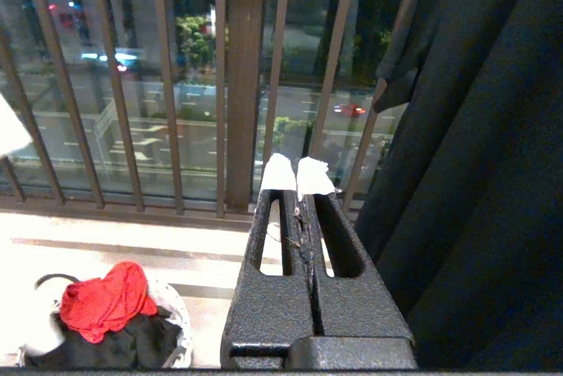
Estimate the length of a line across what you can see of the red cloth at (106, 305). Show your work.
Actual size ≈ 14.0 cm
Opposite edges: (95, 278), (117, 330)
Apparent size = sqrt((117 - 95)^2 + (330 - 278)^2) = 56 px
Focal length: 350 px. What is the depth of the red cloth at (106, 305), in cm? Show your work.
Distance = focal length * actual size / apparent size = 350 * 14.0 / 56 = 87.5 cm
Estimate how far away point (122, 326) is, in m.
0.830
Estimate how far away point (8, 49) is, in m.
0.870
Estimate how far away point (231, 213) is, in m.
1.165
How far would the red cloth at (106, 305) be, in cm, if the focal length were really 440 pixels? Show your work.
Distance = focal length * actual size / apparent size = 440 * 14.0 / 56 = 110.0 cm
